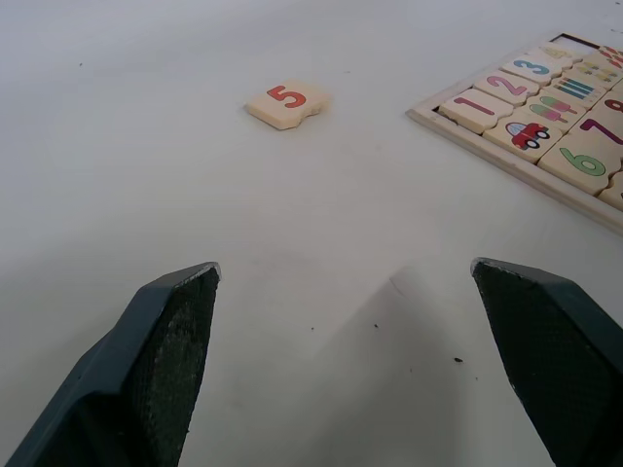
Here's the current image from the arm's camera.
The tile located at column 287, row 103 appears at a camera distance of 7.3 inches.
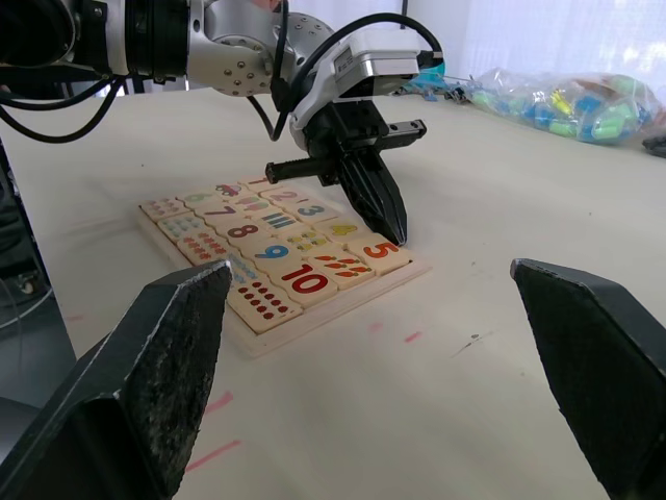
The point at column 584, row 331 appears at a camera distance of 2.9 inches.
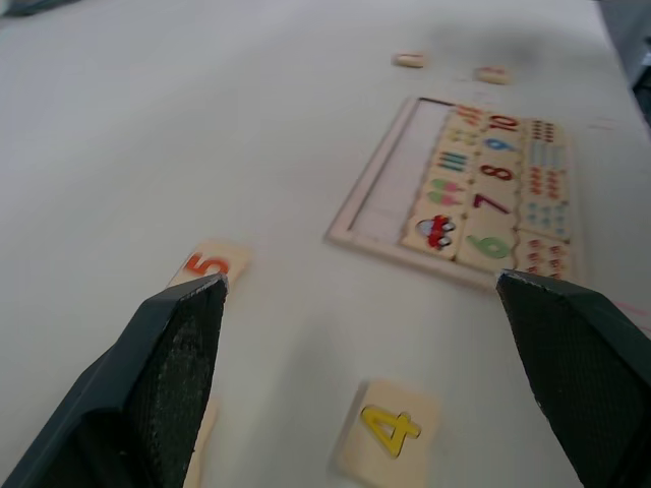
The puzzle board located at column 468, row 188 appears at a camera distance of 9.6 inches.
